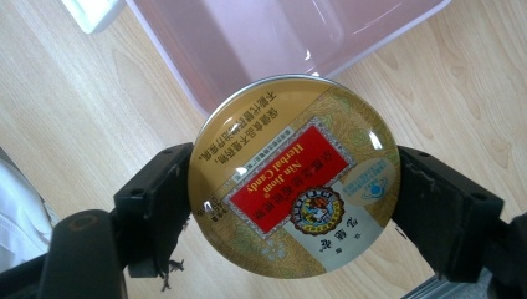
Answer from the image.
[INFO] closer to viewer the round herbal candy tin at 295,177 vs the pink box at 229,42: the round herbal candy tin
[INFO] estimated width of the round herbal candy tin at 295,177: 6.6cm
